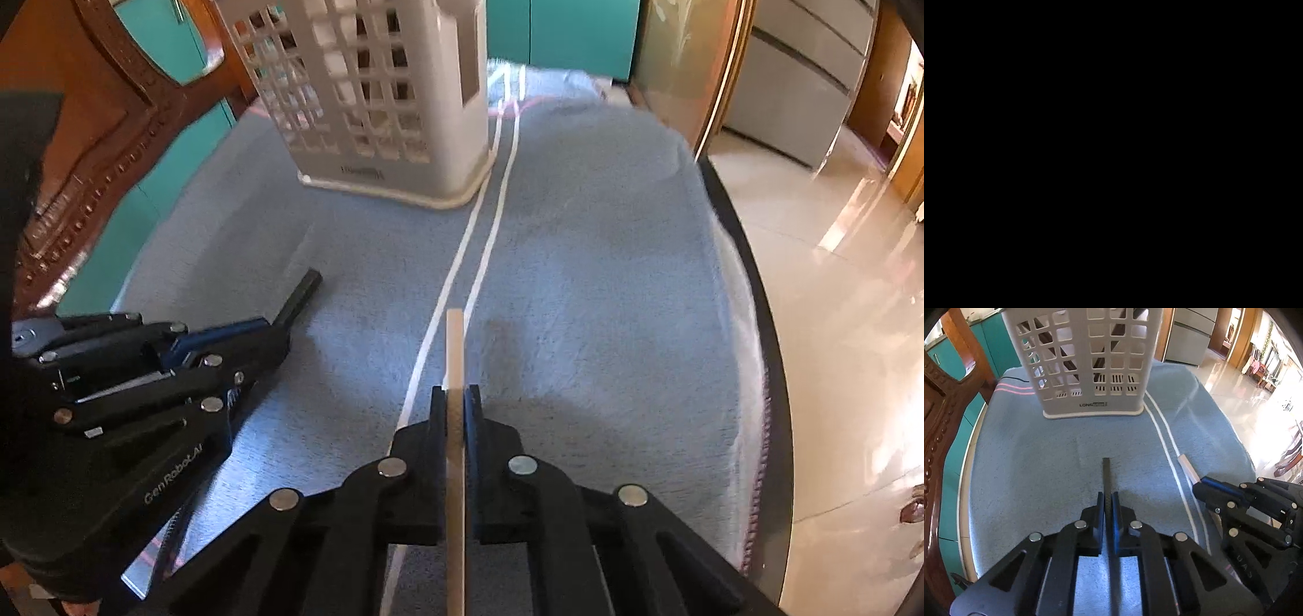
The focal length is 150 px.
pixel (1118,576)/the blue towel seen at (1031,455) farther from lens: the blue towel seen at (1031,455)
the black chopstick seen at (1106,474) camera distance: 14 centimetres
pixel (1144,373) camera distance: 13 centimetres
